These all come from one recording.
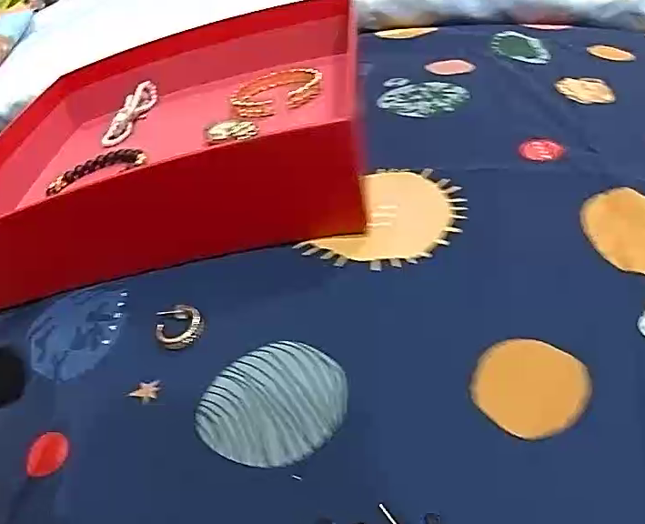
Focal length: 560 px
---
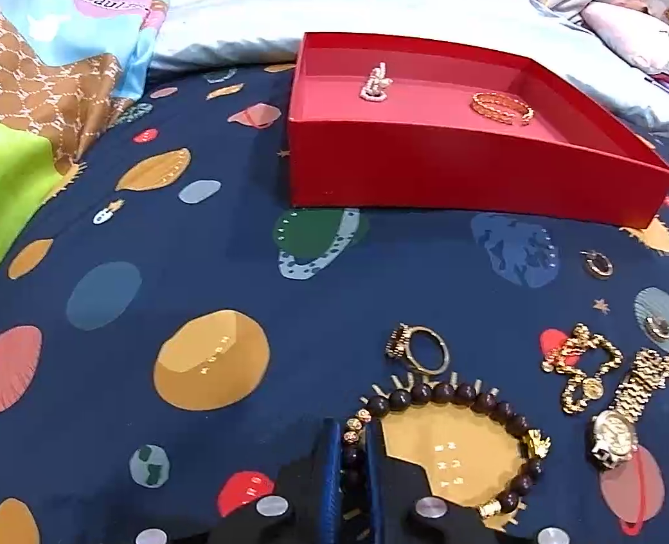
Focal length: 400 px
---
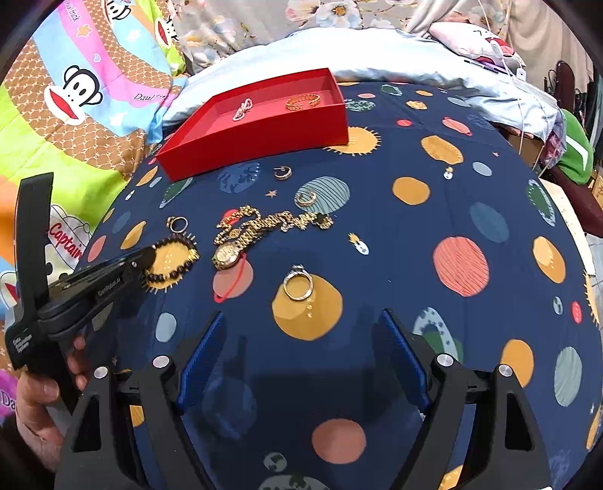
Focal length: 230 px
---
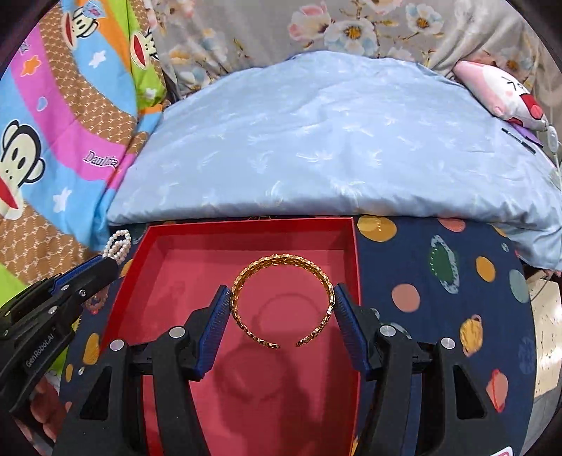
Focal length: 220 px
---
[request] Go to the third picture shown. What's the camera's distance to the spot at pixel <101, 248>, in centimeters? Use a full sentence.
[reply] The distance from the camera to the spot at pixel <101, 248> is 24.8 centimeters.
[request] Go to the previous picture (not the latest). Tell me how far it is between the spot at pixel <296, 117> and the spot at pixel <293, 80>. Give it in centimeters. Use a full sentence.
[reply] Measured in 3D, the distance from the spot at pixel <296, 117> to the spot at pixel <293, 80> is 23.6 centimeters.
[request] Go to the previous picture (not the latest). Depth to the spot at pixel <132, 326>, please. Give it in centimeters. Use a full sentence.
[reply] The distance from the camera to the spot at pixel <132, 326> comes out to 16.6 centimeters.
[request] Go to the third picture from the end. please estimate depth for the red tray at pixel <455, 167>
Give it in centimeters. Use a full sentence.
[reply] From where the picture was taken, the red tray at pixel <455, 167> is about 18.4 centimeters away.
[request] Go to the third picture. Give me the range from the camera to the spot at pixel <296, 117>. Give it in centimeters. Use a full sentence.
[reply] Relative to the camera, the spot at pixel <296, 117> sits at a depth of 20.9 centimeters.
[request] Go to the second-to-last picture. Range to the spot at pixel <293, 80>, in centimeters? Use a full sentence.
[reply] The camera is separated from the spot at pixel <293, 80> by 35.3 centimeters.
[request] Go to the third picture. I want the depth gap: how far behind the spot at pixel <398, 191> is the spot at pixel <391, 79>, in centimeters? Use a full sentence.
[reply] The depth of the spot at pixel <391, 79> exceeds that of the spot at pixel <398, 191> by 17.6 centimeters.
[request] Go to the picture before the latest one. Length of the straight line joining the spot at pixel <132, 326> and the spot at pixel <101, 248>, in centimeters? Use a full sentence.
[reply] In the real scene, the spot at pixel <132, 326> and the spot at pixel <101, 248> are separated by 17.7 centimeters, point to point.
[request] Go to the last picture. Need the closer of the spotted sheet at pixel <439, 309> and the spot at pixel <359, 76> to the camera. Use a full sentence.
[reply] Measured from the camera, the closer of the spotted sheet at pixel <439, 309> and the spot at pixel <359, 76> is the spotted sheet at pixel <439, 309>.
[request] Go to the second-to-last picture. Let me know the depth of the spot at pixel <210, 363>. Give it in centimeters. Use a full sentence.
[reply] The estimated depth of the spot at pixel <210, 363> from the camera is 8.6 centimeters.
